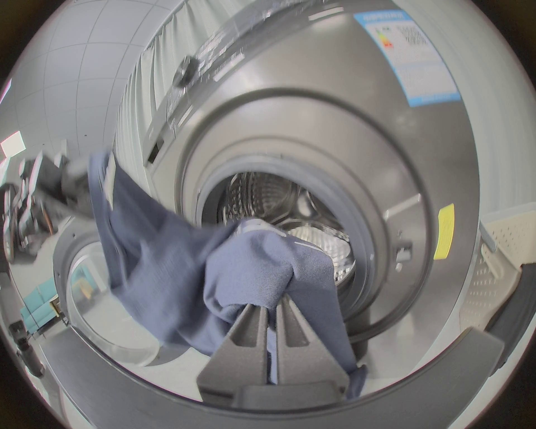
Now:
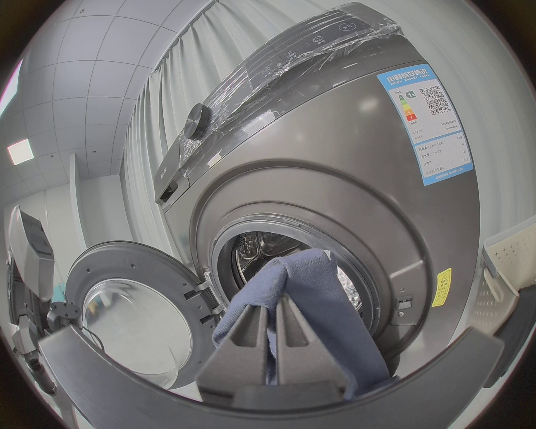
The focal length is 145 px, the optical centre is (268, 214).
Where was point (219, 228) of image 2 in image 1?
[203, 177]
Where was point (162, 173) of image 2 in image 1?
[150, 133]
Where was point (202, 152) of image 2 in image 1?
[188, 98]
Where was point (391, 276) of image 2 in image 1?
[388, 214]
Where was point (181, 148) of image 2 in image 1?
[169, 101]
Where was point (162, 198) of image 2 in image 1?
[150, 160]
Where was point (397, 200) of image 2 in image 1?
[386, 119]
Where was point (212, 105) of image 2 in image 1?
[200, 56]
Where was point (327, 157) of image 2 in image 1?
[310, 81]
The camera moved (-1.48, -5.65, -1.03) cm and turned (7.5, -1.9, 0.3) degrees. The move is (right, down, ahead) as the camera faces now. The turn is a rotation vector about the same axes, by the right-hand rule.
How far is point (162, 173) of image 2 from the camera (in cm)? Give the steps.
Same point in image 1: (150, 133)
Lens distortion: too large to triangulate
Depth ~ 30.4 cm
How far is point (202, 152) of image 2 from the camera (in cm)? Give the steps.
Same point in image 1: (188, 98)
Lens distortion: too large to triangulate
Depth ~ 20.5 cm
